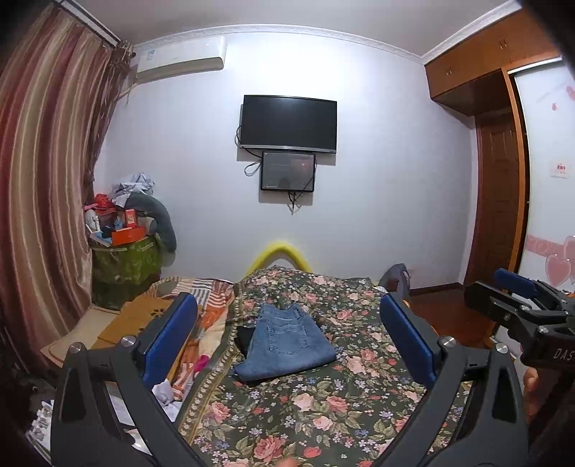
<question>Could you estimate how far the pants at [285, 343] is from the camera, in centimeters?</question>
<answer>Around 56.6 centimeters.</answer>
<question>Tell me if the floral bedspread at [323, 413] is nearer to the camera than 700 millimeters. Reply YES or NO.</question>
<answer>YES.</answer>
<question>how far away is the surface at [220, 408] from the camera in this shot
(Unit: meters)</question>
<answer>That's 0.350 meters.</answer>
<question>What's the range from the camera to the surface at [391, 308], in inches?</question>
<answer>Roughly 4.0 inches from the viewpoint.</answer>
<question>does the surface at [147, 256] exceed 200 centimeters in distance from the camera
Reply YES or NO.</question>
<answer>NO.</answer>
